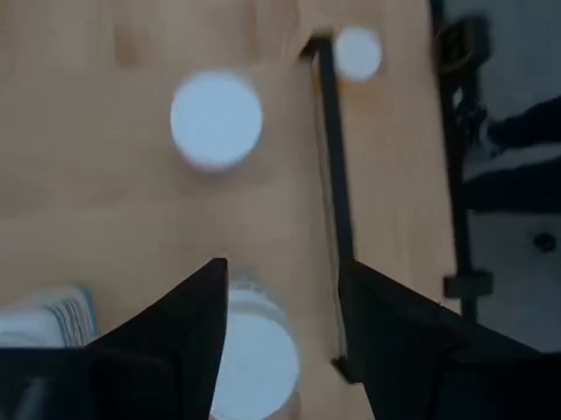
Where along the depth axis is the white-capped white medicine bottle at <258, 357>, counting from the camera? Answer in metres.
0.151 m.
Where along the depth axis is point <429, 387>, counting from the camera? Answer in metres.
0.066 m.
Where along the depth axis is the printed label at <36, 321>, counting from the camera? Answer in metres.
0.143 m.
